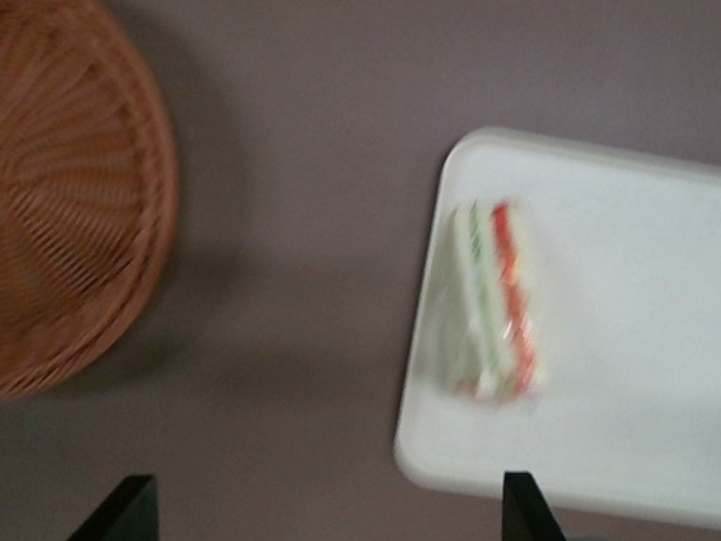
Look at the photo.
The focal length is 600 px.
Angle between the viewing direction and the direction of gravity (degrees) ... 9°
